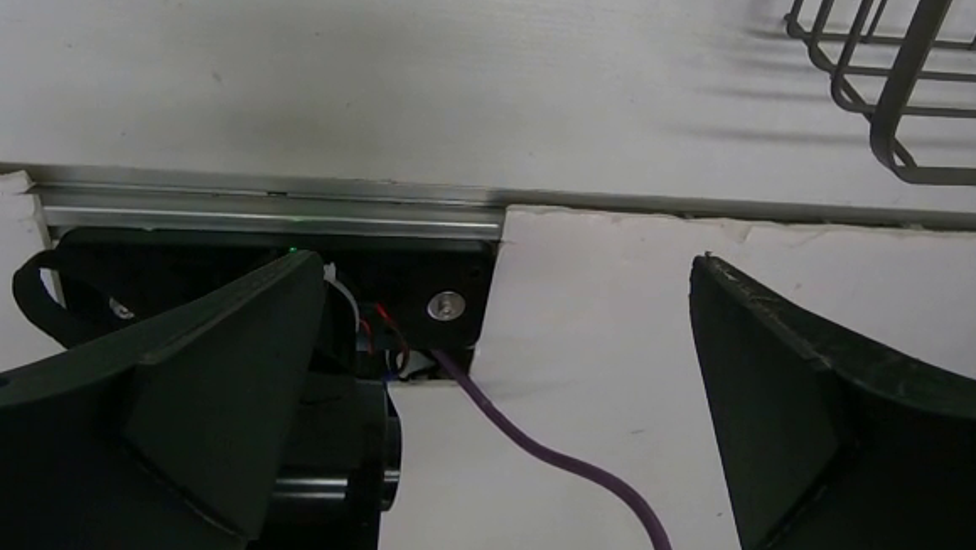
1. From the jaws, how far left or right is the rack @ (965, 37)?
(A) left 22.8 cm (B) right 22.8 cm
(B)
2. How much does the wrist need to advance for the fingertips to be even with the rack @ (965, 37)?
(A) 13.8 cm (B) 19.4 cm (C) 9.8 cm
(B)
